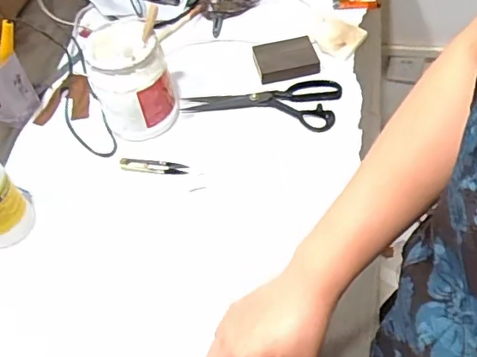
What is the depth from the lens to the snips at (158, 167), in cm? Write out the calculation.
Edge pixels: (119, 163), (189, 169)
True size parallel to the image plane ≈ 10.9 cm
Apparent size = √((189 − 119)² + (169 − 163)²) = 70 px
Focal length ≈ 510 px
Distance from the camera = focal length × true size ÷ apparent size = 510 × 10.9 ÷ 70 = 79.4 cm
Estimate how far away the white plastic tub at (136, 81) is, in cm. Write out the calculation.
Edge pixels: (109, 24), (154, 137)
True size parallel to the image plane ≈ 18.9 cm
Apparent size = √((154 − 109)² + (137 − 24)²) = 122 px
Distance from the camera = focal length × true size ÷ apparent size = 510 × 18.9 ÷ 122 = 79.0 cm
